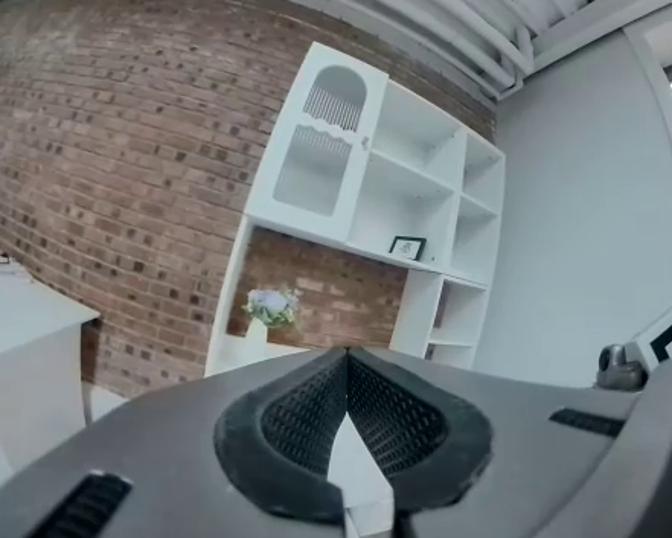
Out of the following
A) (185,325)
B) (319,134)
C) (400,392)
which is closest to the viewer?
(400,392)

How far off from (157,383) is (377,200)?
3.990 feet

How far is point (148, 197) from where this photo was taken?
72.9 centimetres

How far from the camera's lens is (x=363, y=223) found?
929 millimetres

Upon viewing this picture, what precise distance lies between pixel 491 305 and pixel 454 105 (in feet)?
4.126

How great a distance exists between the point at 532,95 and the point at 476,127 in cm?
47.4

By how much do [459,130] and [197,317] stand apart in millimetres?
1329

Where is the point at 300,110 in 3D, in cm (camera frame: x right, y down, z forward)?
(-10.7, -46.2, 57.4)

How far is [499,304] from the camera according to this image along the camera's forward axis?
1142mm

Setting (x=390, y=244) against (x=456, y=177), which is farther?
(x=390, y=244)

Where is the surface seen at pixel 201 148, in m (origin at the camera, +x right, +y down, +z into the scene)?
(-0.545, -0.465, 0.769)

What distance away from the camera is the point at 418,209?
3.211 ft

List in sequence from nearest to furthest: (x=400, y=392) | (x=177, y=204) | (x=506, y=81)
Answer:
(x=400, y=392), (x=177, y=204), (x=506, y=81)

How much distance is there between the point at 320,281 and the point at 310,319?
16.7 centimetres

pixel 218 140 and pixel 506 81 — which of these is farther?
pixel 506 81

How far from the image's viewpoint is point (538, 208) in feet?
3.187

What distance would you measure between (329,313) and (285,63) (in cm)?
118.2

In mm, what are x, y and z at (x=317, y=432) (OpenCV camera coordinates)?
(-8, 69, 89)

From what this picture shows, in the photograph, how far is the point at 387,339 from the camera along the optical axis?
1.095 metres

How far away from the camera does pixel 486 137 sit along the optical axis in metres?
1.228

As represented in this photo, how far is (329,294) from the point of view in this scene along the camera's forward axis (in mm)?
986

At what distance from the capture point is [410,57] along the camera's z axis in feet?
3.308

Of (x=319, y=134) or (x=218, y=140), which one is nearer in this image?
(x=319, y=134)
